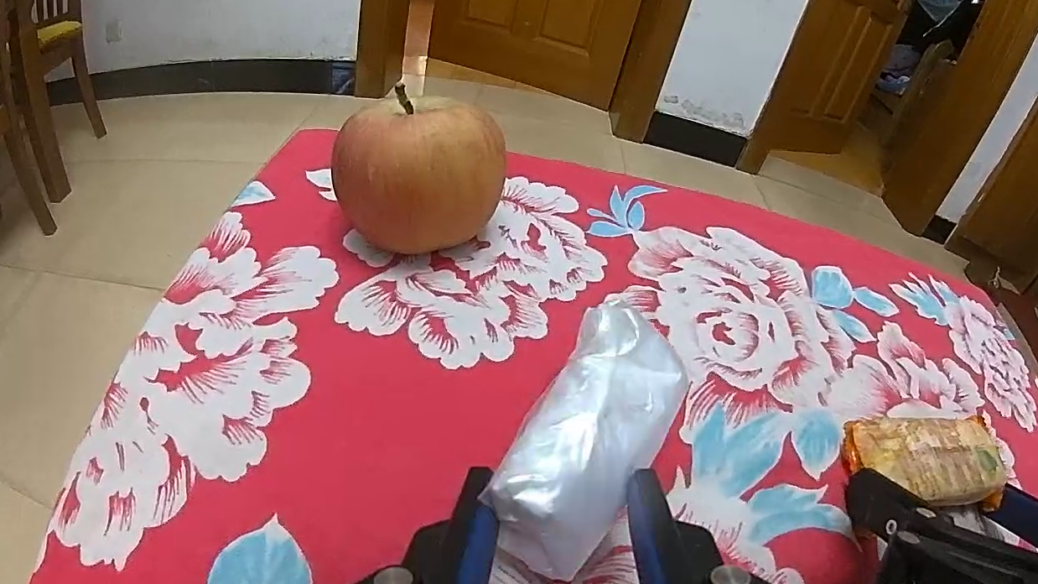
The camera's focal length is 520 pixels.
The estimated depth of the silvery plastic-wrapped packet from the camera is 0.121 m.
Measured along its longest side, the silvery plastic-wrapped packet is about 0.070 m.
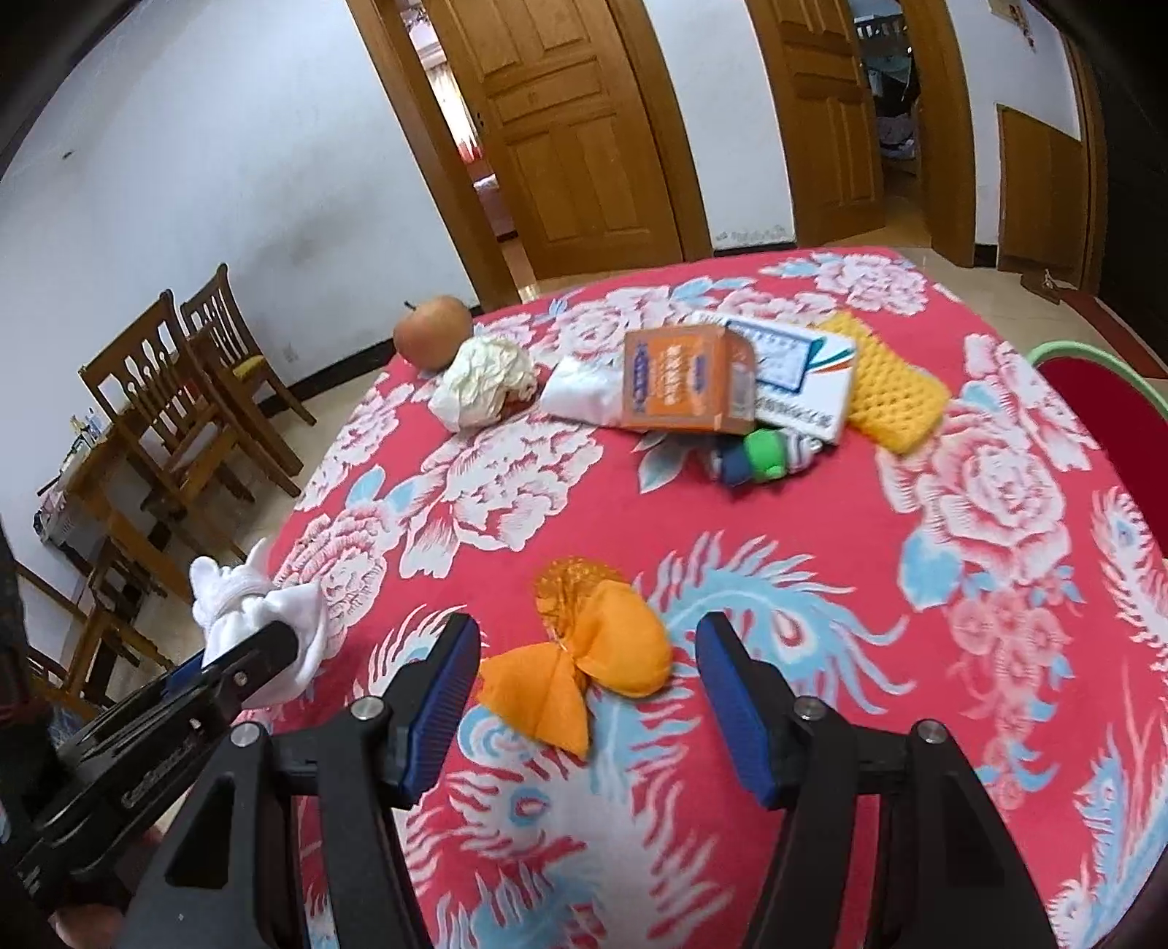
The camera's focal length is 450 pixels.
The estimated depth of the white tissue @ column 488, row 370 from the camera is 0.255 m.
Measured along its longest side, the white tissue @ column 488, row 370 is about 0.067 m.
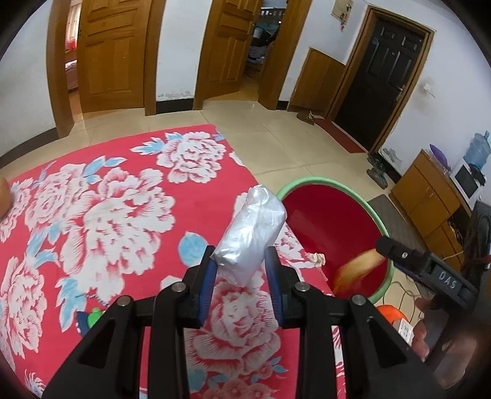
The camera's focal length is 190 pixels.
The estimated depth of the silvery plastic-wrapped packet from the camera is 0.120 m.
